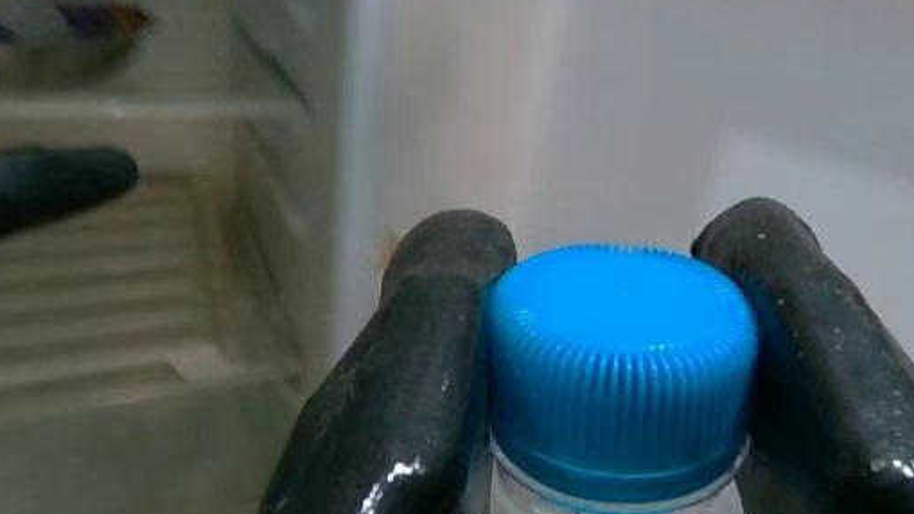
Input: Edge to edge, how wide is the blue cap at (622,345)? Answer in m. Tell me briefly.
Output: Side to side, the width of the blue cap at (622,345) is about 0.025 meters.
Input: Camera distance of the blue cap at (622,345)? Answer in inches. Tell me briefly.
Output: The range from the camera to the blue cap at (622,345) is 2.6 inches.
